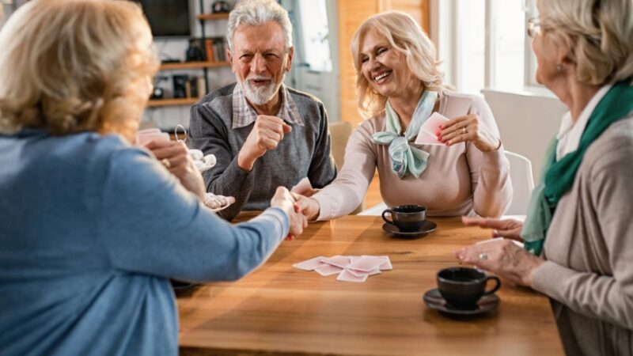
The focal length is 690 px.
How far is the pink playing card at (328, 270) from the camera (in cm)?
168.4
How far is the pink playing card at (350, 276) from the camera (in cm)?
161.6
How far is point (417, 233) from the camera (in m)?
1.96
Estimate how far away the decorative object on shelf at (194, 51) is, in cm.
827.3
